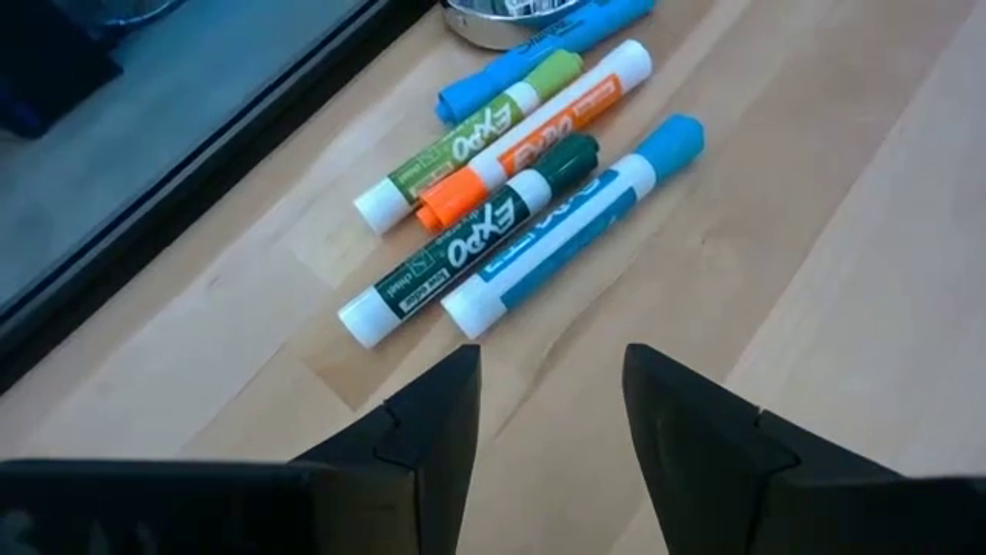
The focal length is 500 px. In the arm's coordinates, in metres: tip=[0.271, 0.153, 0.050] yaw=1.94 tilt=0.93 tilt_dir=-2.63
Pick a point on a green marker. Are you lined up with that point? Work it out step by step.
Green marker: at (389, 201)
Going straight down, the gripper lands at: (564, 440)
Gap right in the image ≈ -0.064 m
Gap up in the image ≈ 0.095 m
Image right, in the arm's axes = (cos(yaw), sin(yaw)) = (cos(1.94), sin(1.94)) = (-0.361, 0.933)
Image up, in the arm's axes = (-sin(yaw), cos(yaw)) = (-0.933, -0.361)
Move = gap right · image right + gap up · image up = -0.064 · (-0.361, 0.933) + 0.095 · (-0.933, -0.361) = (-0.066, -0.094) m
Target = tip + move = (0.271, 0.153) + (-0.066, -0.094) = (0.205, 0.059) m
Length of the move = √((-0.066)² + (-0.094)²) = 0.115 m
Lined up (within 0.02 m)? 0.115 ≥ 0.02, so no
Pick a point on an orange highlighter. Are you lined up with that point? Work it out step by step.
Orange highlighter: at (624, 68)
Going straight down, the gripper lands at: (564, 440)
Gap right in the image ≈ 0.038 m
Gap up in the image ≈ 0.149 m
Image right, in the arm's axes = (cos(yaw), sin(yaw)) = (cos(1.94), sin(1.94)) = (-0.361, 0.933)
Image up, in the arm's axes = (-sin(yaw), cos(yaw)) = (-0.933, -0.361)
Move = gap right · image right + gap up · image up = 0.038 · (-0.361, 0.933) + 0.149 · (-0.933, -0.361) = (-0.153, -0.018) m
Target = tip + move = (0.271, 0.153) + (-0.153, -0.018) = (0.118, 0.135) m
Length of the move = √((-0.153)² + (-0.018)²) = 0.154 m
Lined up (within 0.02 m)? 0.154 ≥ 0.02, so no
